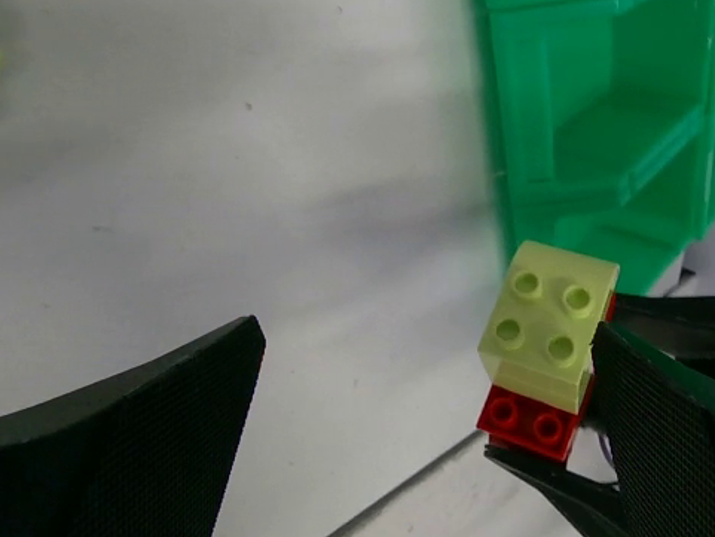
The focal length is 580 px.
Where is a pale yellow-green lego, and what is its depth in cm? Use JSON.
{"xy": [556, 292], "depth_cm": 17.8}
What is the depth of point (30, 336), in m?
0.213
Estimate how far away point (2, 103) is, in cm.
18.6
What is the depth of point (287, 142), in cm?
27.0
